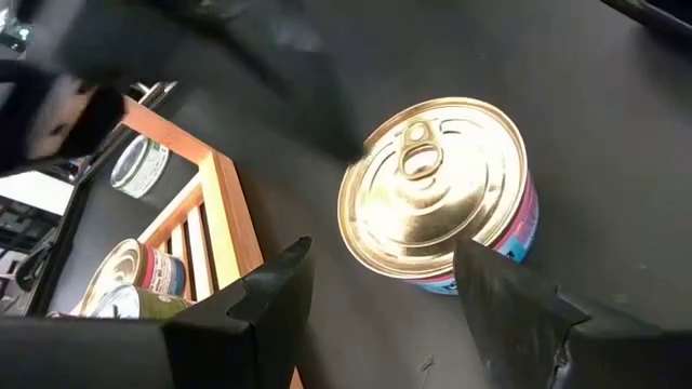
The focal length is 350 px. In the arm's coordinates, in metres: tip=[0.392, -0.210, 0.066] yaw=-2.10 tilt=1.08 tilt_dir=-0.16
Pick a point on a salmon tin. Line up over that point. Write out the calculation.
Salmon tin: pixel (438, 200)
Going straight down, the gripper lands at: (413, 281)
Offset right in the picture: about 0.014 m
Offset up in the picture: about 0.028 m
Picture right, in the arm's axes = (cos(yaw), sin(yaw)) = (cos(-2.10), sin(-2.10)) = (-0.505, -0.863)
Picture up, in the arm's axes = (-sin(yaw), cos(yaw)) = (0.863, -0.505)
Move = offset right * picture right + offset up * picture up = 0.014 * (-0.505, -0.863) + 0.028 * (0.863, -0.505) = (0.017, -0.026) m
New position = tip + move = (0.392, -0.210) + (0.017, -0.026) = (0.409, -0.236) m
Length of the move = sqrt(0.017^2 + (-0.026)^2) = 0.031 m
Already lined up (within 0.02 m)? 0.031 >= 0.02, so no
